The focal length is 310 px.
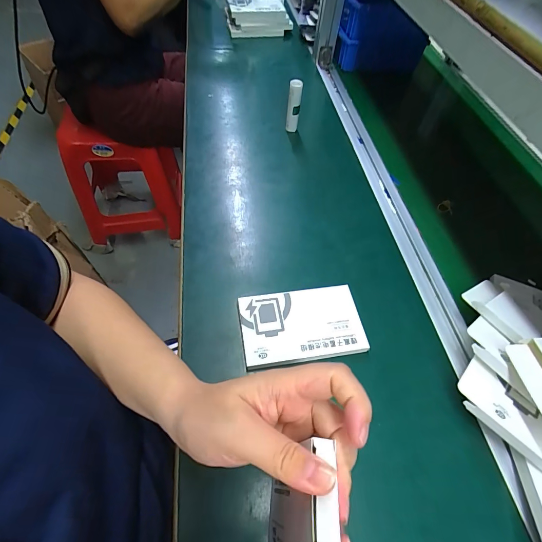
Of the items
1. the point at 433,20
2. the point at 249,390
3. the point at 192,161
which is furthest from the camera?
the point at 433,20

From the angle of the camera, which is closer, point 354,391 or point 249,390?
point 354,391

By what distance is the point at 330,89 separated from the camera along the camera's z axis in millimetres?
668

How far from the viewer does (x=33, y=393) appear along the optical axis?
19.7cm

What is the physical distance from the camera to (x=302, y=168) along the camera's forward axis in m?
0.522

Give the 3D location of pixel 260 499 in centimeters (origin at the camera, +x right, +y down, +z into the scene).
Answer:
(-0.9, 20.0, 27.0)

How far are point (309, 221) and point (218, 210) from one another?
136mm

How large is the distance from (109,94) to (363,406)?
96.9 cm

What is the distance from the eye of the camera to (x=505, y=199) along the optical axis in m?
0.759

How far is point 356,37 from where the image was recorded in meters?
0.654

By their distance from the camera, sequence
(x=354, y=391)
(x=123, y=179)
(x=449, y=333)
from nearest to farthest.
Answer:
(x=354, y=391)
(x=449, y=333)
(x=123, y=179)

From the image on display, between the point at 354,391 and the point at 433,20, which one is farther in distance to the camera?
the point at 433,20

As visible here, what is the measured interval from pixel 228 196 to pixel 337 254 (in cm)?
19.0

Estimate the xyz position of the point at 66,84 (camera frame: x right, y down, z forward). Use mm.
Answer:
(-544, -497, 825)

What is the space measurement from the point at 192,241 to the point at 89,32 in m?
0.670

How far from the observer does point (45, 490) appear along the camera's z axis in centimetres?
18.5

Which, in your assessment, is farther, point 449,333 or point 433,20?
point 433,20

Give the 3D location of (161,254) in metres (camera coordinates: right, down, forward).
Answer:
(-0.448, -0.069, 1.273)

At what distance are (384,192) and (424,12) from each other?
0.652 m

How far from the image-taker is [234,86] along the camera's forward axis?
63.6 centimetres

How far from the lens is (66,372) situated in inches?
9.00

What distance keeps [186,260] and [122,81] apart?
2.289ft

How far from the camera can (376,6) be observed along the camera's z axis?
0.592m
